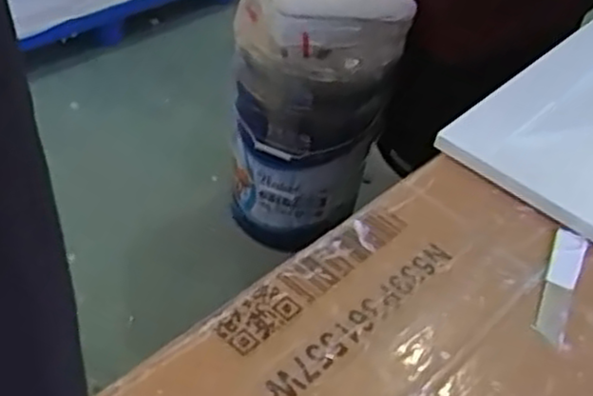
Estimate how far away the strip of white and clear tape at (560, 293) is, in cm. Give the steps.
Edge pixels: (573, 233), (546, 339)
Physical span ≈ 7.0 cm
Span in pixels = √((573 - 546)² + (339 - 233)²) = 109 px
Focal length ≈ 750 px
Distance = focal length · physical span / span in pixels = 750 · 7.0 / 109 = 48.2 cm
